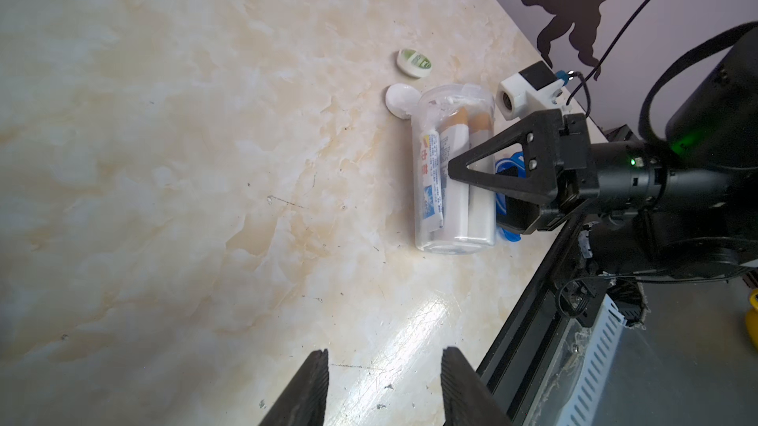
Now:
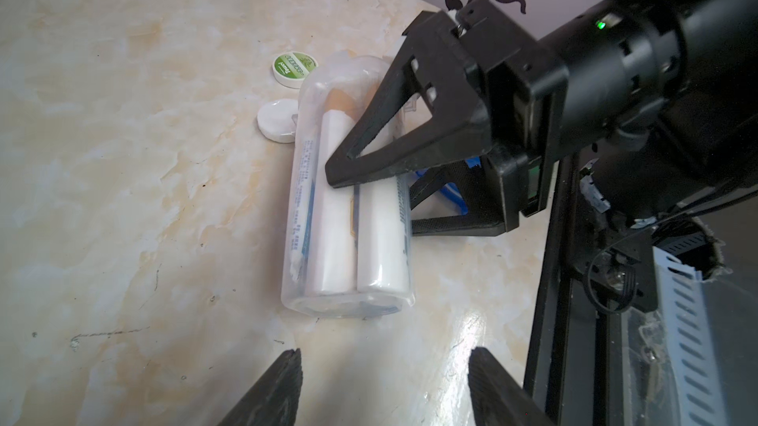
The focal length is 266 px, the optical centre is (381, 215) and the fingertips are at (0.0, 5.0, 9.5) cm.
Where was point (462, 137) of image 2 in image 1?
[538, 197]
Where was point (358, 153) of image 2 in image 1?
[471, 164]
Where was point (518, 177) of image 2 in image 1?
[548, 218]
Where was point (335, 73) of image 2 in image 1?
[464, 95]
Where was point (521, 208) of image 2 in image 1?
[538, 228]
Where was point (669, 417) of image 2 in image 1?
[570, 381]
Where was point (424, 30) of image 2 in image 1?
[544, 118]
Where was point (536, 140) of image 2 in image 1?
[567, 206]
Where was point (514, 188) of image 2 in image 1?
[542, 221]
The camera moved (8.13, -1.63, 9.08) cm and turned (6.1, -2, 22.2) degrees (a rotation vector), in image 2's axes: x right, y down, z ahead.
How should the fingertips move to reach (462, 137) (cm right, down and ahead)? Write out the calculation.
In image 1: (538, 197)
Lens distortion: small
Corrected for the turn = (538, 197) rotated by (-6.1, 2, -22.2) degrees = (535, 164)
Shift in x = 535 − 462 = 73 px
Pixels from centre = 535 − 381 = 154 px
Depth = (focal length × move right − pixels from centre × move ahead) / shift = (266 × 8.13 − 154 × 9.08) / 73 = (2162.58 − 1398.32) / 73 = 764.26 / 73 = 10.5 cm
Right of the camera ≈ 3.1 cm
Down from the camera ≈ -2.8 cm
From the fingertips = (right, down, depth) − fingertips = (3.1, -2.8, 10.5) − (0.0, 5.0, 9.5) = (3.1, -7.8, 1.0) cm
Is that point where the fingertips would close? no
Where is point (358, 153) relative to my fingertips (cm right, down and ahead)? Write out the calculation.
In image 1: (471, 164)
Lens distortion: small
Corrected for the turn = (471, 164) rotated by (-6.1, 2, -22.2) degrees = (459, 160)
Shift in x = 459 − 358 = 101 px
Pixels from centre = 459 − 381 = 78 px
Depth = (focal length × move right − pixels from centre × move ahead) / shift = (266 × 8.13 − 78 × 9.08) / 101 = (2162.58 − 708.24) / 101 = 1454.34 / 101 = 14.4 cm
Right of the camera ≈ -1.3 cm
Down from the camera ≈ -3.1 cm
From the fingertips = (right, down, depth) − fingertips = (-1.3, -3.1, 14.4) − (0.0, 5.0, 9.5) = (-1.3, -8.1, 4.9) cm
Is that point where the fingertips would close? no
